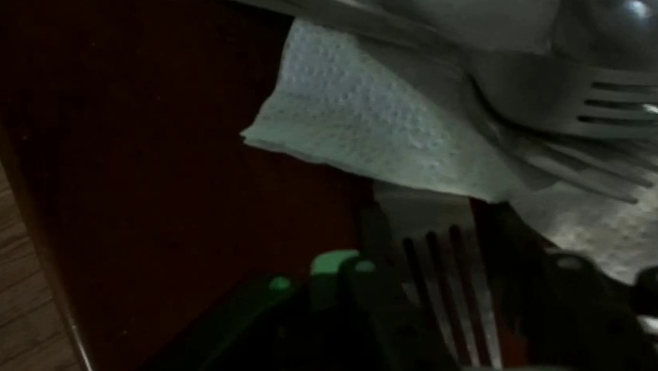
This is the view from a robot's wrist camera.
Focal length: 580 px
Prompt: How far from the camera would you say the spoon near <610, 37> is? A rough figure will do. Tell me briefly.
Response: Around 18 cm.

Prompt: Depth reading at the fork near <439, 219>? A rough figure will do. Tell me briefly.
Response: I'd estimate 18 cm.

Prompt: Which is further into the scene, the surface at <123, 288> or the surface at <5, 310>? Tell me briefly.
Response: I think the surface at <5, 310>.

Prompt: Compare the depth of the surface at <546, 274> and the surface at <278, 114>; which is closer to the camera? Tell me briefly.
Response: The surface at <546, 274> is the nearer one.

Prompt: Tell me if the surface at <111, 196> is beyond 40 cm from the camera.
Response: No.

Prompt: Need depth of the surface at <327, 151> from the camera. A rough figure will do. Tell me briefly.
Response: I'd estimate 18 cm.

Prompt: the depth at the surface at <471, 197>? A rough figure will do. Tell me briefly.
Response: About 17 cm from the camera.

